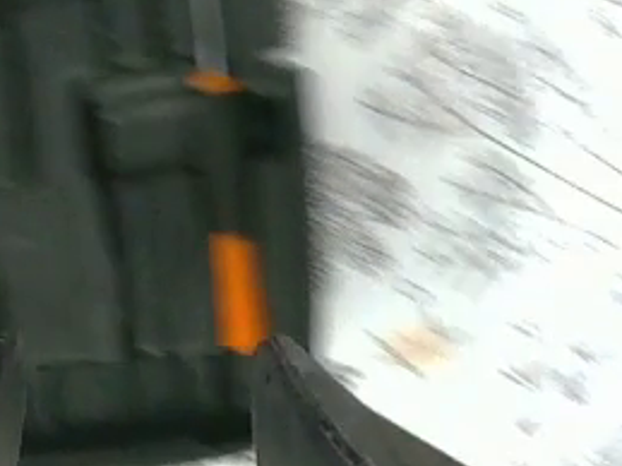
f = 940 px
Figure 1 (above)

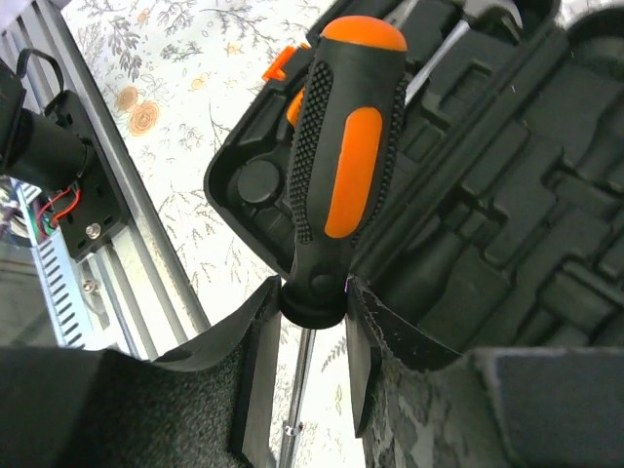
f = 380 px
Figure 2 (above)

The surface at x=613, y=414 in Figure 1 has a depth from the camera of 27.9 centimeters.
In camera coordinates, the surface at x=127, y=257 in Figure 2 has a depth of 33.9 centimeters.
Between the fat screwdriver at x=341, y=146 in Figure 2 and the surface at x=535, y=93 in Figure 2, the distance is 19.7 centimeters.
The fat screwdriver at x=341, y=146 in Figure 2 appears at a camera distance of 9.7 centimeters.
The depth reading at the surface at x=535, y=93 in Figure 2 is 23.1 centimeters.
